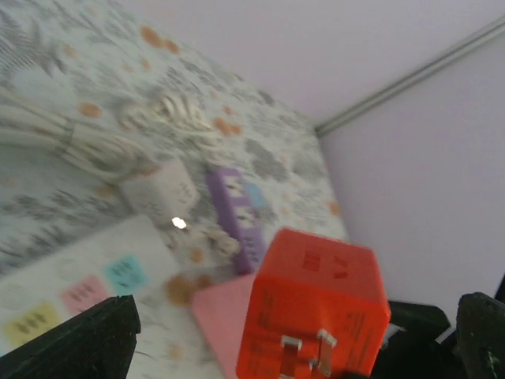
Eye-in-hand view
* **the strip at x=62, y=283 lateral side vs the fingertips:** left
* **approach-axis distance from fingertips to the strip at x=62, y=283:** 5.9 in
* **fingertips → the plug at x=315, y=304:** 2.2 in
